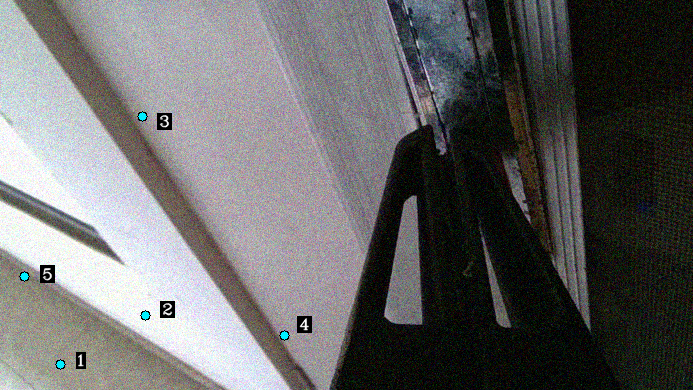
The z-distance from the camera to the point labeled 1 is 2.14 meters.
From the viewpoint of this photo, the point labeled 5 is 2.55 meters away.
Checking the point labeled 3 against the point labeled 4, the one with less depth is the point labeled 3.
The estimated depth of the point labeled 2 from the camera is 1.70 meters.
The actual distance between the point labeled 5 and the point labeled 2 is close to 1.14 meters.
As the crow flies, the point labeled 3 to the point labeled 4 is 0.52 meters.
